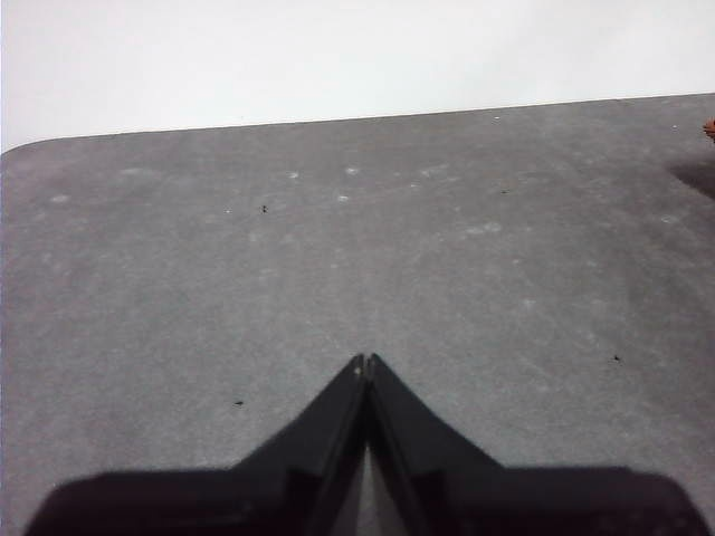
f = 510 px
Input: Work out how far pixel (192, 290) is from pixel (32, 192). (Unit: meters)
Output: 0.296
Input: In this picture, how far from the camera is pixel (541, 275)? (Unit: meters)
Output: 0.374
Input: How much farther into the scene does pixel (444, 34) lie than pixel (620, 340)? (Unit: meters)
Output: 0.364
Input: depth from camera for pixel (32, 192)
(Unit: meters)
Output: 0.537
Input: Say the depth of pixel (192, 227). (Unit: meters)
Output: 0.455
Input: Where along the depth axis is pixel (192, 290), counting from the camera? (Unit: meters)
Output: 0.370
